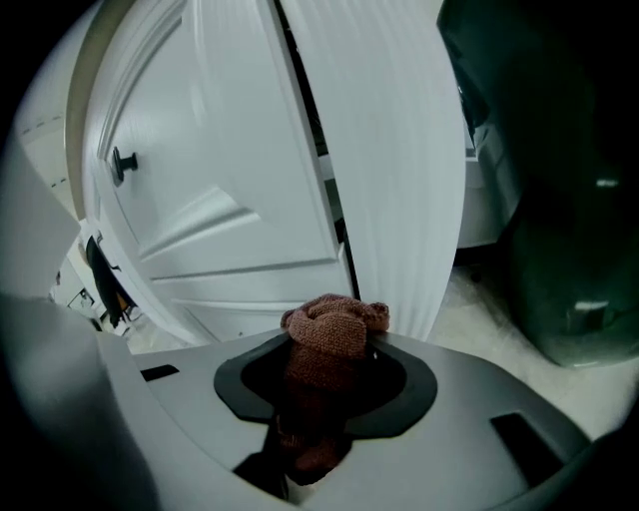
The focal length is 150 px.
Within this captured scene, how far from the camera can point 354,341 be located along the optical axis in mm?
73

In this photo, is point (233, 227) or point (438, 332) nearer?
point (233, 227)

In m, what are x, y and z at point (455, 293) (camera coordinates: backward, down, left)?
(-0.433, 0.145, -0.479)

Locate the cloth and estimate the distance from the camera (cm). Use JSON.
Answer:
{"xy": [331, 334], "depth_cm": 7.3}

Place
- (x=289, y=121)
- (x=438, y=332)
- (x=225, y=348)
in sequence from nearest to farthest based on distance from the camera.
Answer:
(x=289, y=121) → (x=225, y=348) → (x=438, y=332)

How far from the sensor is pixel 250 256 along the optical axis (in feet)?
0.258

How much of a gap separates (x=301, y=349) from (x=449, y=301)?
583 millimetres

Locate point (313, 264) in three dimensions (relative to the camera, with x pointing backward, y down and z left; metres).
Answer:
(-0.073, 0.005, 0.005)

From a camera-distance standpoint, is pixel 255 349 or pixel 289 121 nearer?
pixel 289 121

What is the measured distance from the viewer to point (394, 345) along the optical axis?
0.069 meters

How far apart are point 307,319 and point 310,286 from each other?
0.062ft

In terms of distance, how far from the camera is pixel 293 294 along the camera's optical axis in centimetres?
8.9

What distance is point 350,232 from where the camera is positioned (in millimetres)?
60

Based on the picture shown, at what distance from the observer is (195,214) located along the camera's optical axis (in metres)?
0.072

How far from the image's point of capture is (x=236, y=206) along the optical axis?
6.4cm

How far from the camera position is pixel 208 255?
87 mm
